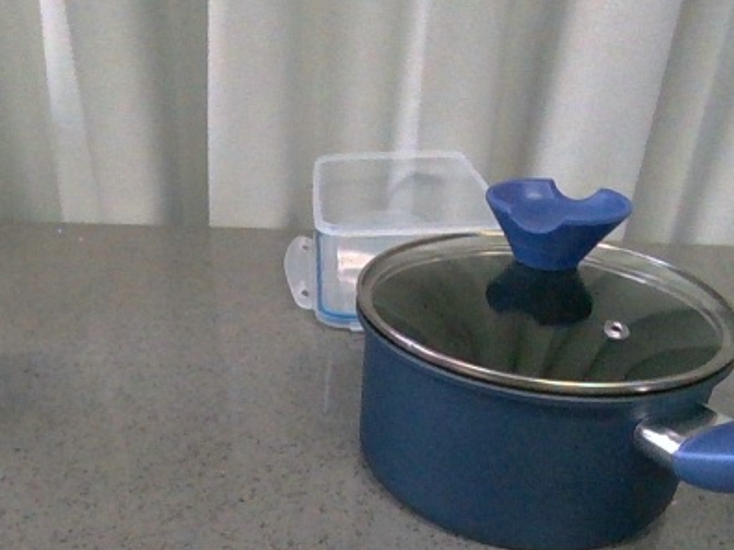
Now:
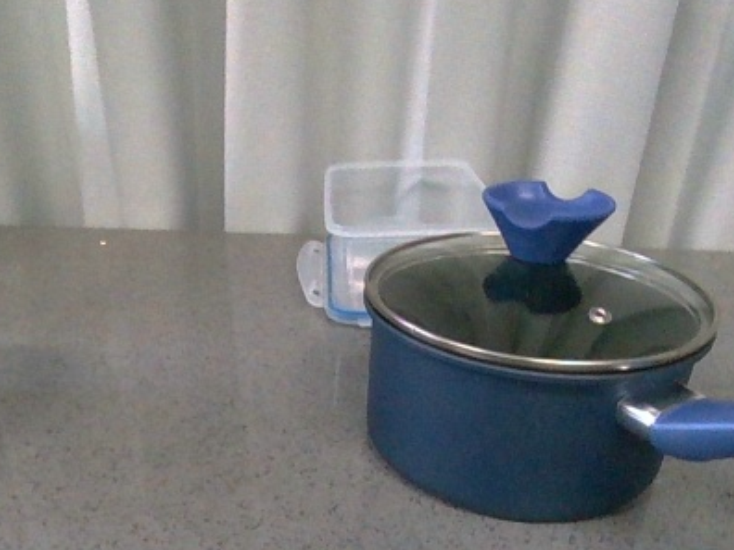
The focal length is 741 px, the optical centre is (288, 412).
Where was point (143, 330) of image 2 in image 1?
[121, 335]
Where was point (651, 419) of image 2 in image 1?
[673, 446]
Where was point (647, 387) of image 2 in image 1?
[667, 410]
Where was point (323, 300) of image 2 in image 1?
[312, 302]
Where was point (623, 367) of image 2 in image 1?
[642, 389]
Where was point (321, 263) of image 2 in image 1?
[310, 261]
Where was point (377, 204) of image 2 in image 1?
[368, 198]
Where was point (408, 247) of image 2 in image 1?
[404, 249]
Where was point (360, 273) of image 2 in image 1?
[352, 274]
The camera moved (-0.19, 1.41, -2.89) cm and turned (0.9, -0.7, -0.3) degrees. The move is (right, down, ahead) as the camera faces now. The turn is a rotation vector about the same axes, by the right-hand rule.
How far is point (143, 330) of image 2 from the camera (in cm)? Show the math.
Same point in image 1: (121, 335)
Lens distortion: small
With the camera's turn undone = (121, 335) rotated by (-0.9, 0.7, 0.3) degrees = (131, 346)
Shift in y = 346 - 330 = 16 px
Pixels from centre = 346 - 412 = -66 px
Depth = (focal length * move down - pixels from centre * move ahead) / shift = (741 * 1.41 - (-66) * (-2.89)) / 16 = (1044.81 - 190.74) / 16 = 854.07 / 16 = 53.4 cm
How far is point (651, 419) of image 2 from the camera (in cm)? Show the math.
Same point in image 1: (673, 446)
Lens distortion: small
With the camera's turn undone = (673, 446) rotated by (-0.9, 0.7, 0.3) degrees = (685, 460)
Shift in y = 460 - 419 = 41 px
Pixels from centre = 460 - 412 = 48 px
Depth = (focal length * move down - pixels from centre * move ahead) / shift = (741 * 1.41 - 48 * (-2.89)) / 41 = (1044.81 - (-138.72)) / 41 = 1183.53 / 41 = 28.9 cm
